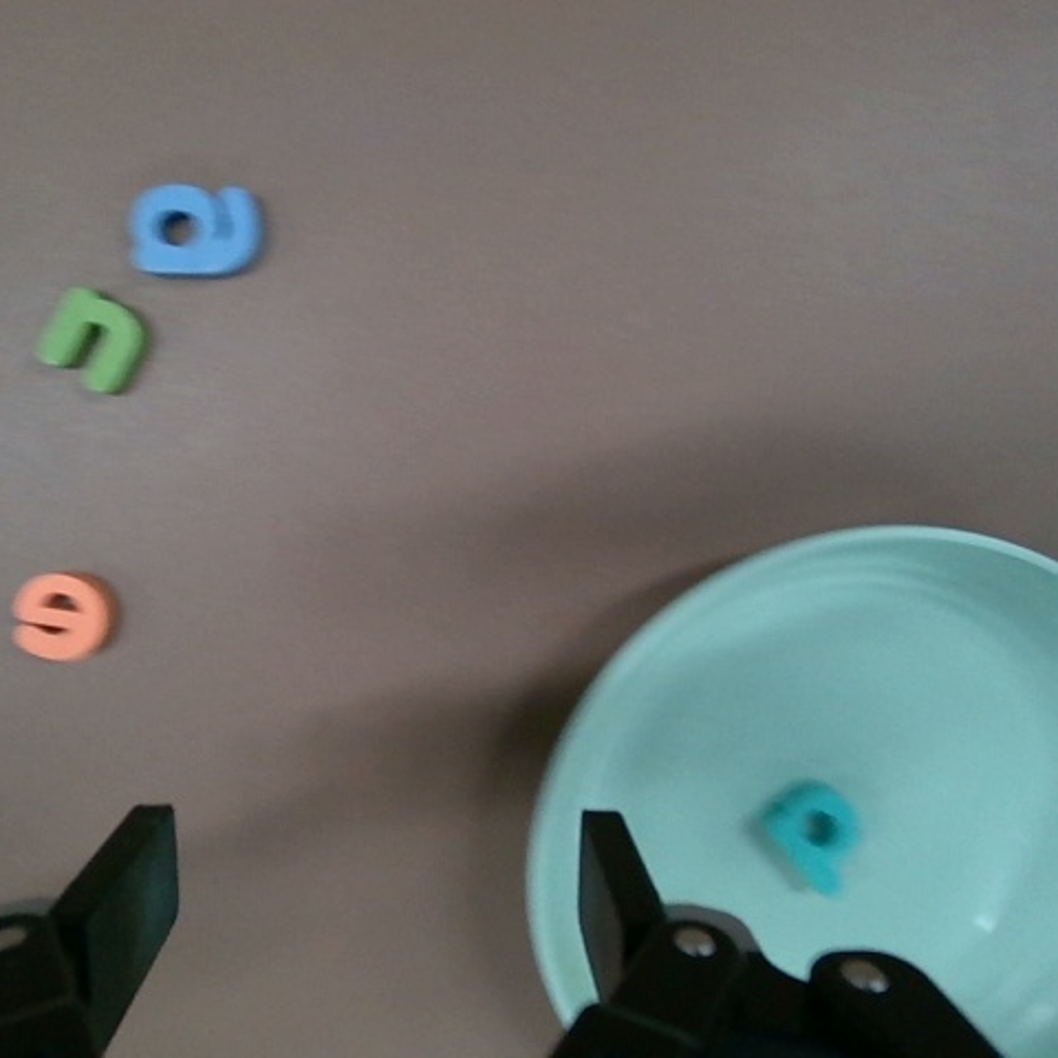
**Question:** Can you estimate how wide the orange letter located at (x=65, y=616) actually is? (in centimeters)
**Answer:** Around 2.8cm.

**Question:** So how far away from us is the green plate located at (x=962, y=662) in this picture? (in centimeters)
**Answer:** Around 25.5cm.

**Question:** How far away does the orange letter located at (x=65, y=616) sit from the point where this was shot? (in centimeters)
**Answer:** Around 24.6cm.

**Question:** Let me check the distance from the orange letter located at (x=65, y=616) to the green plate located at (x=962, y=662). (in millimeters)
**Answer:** Around 267mm.

